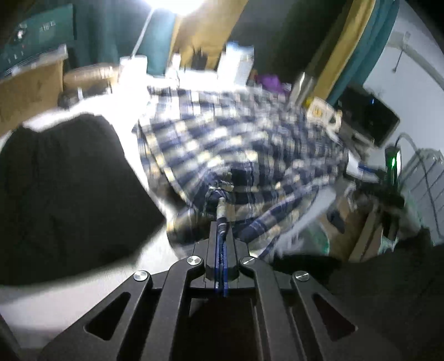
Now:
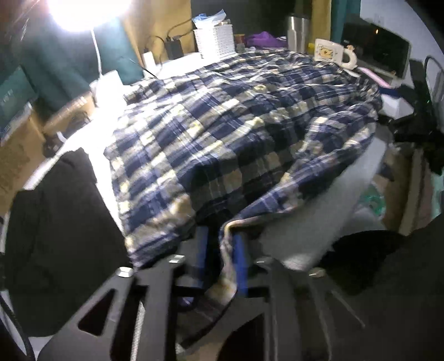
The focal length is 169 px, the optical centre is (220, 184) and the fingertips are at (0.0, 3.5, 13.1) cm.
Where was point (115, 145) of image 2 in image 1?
[150, 123]
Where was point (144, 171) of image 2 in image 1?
[180, 151]
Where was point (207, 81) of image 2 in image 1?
[225, 108]
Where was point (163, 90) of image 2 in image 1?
[186, 98]
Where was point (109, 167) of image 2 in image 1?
[138, 142]
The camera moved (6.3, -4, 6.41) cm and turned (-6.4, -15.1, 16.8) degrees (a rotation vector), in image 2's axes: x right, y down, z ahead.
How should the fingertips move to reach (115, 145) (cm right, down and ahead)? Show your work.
In image 1: (150, 123)
Lens distortion: too large to triangulate
Depth by eye ≈ 18.8 cm
Right of the camera ≈ -13.9 cm
Down from the camera ≈ -5.1 cm
Offset = (right, down, depth) - fingertips = (-13.9, -5.1, 18.8) - (0.0, 3.5, 13.1) = (-13.9, -8.6, 5.7) cm
Between the fingers? no
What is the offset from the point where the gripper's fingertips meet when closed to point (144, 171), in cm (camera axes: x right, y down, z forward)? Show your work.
In image 1: (180, 151)
Lens distortion: small
Without the rotation = (180, 151) rotated by (6.4, 15.1, -16.8) degrees = (214, 139)
Parallax in x = 214 - 144 = 70 px
Pixels from centre = 214 - 220 = -6 px
Depth = (focal length * move right - pixels from centre * move ahead) / parallax = (169 * 6.3 - (-6) * 6.41) / 70 = (1064.7 - (-38.46)) / 70 = 1103.16 / 70 = 15.8 cm
Right of the camera ≈ -7.6 cm
Down from the camera ≈ -1.3 cm
Offset = (right, down, depth) - fingertips = (-7.6, -1.3, 15.8) - (0.0, 3.5, 13.1) = (-7.6, -4.8, 2.7) cm
Between the fingers? no
